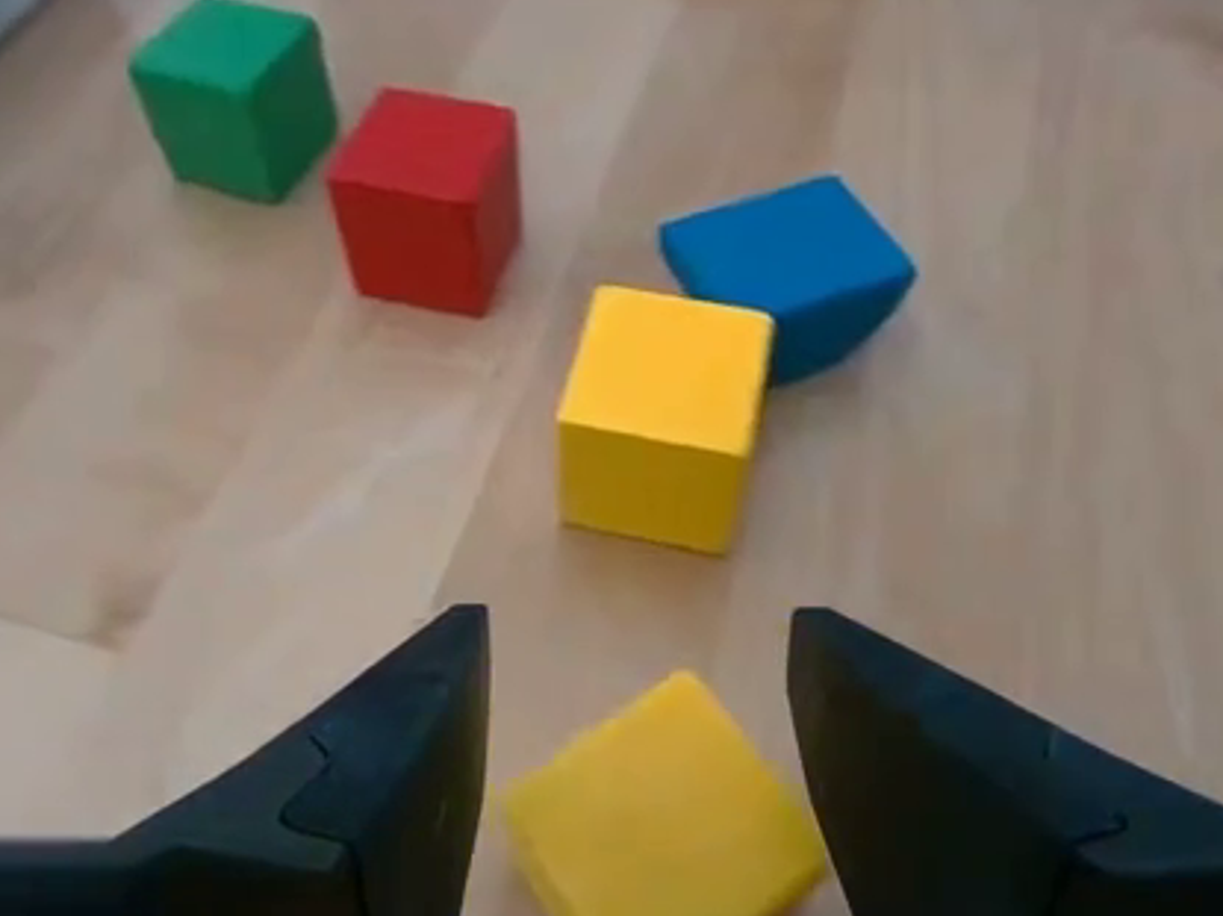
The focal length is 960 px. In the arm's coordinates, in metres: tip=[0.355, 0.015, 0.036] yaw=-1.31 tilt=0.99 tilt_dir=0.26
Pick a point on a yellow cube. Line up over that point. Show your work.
Yellow cube: at (658, 837)
Spot straight below the gripper: (630, 710)
Offset right in the picture ≈ 0.003 m
Offset up in the picture ≈ -0.016 m
Picture right, in the arm's axes = (cos(yaw), sin(yaw)) = (cos(-1.31), sin(-1.31)) = (0.258, -0.966)
Picture up, in the arm's axes = (-sin(yaw), cos(yaw)) = (0.966, 0.258)
Move = offset right · picture right + offset up · picture up = 0.003 · (0.258, -0.966) + (-0.016) · (0.966, 0.258) = (-0.015, -0.007) m
New position = tip + move = (0.355, 0.015) + (-0.015, -0.007) = (0.340, 0.008) m
Length of the move = √((-0.015)² + (-0.007)²) = 0.017 m
Already lined up (within 0.02 m)? 0.017 < 0.02, so yes
